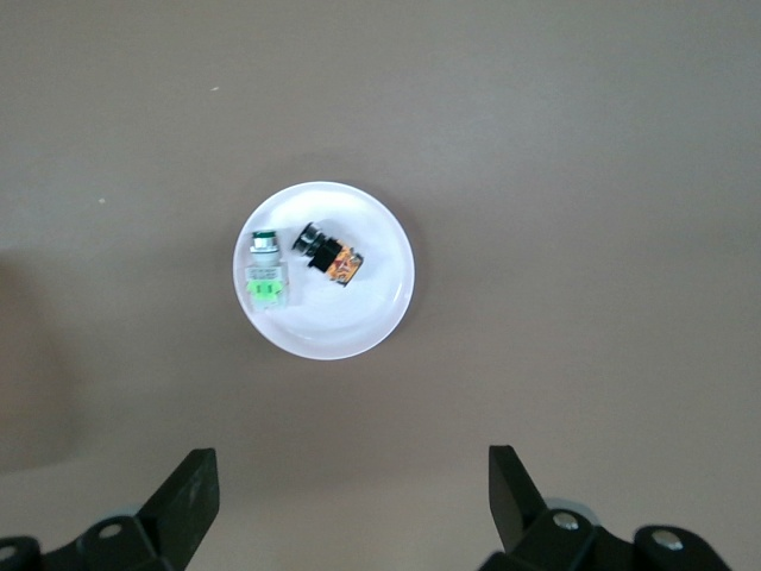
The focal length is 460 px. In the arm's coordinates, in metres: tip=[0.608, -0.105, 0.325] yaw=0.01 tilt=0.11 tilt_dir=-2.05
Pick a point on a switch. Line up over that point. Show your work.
Switch: at (332, 255)
Spot straight below the gripper: (386, 278)
Error right in the image: about -0.053 m
Error up in the image: about 0.029 m
Image right, in the arm's axes = (cos(yaw), sin(yaw)) = (cos(0.01), sin(0.01)) = (1.000, 0.010)
Image up, in the arm's axes = (-sin(yaw), cos(yaw)) = (-0.010, 1.000)
Move = error right * image right + error up * image up = -0.053 * (1.000, 0.010) + 0.029 * (-0.010, 1.000) = (-0.053, 0.028) m
Target = tip + move = (0.608, -0.105) + (-0.053, 0.028) = (0.555, -0.077) m
Distance to move = sqrt((-0.053)^2 + 0.028^2) = 0.060 m
Lined up already (within 0.02 m)? 0.060 >= 0.02, so no
